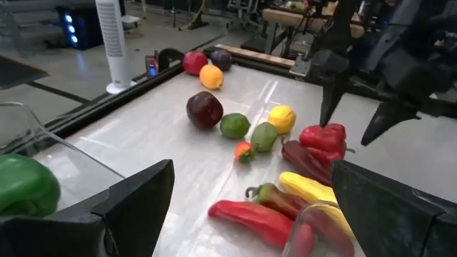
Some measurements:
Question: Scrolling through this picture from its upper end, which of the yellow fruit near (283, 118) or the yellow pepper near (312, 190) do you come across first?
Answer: the yellow fruit

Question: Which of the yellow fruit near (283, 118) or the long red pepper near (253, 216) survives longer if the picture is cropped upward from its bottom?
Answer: the yellow fruit

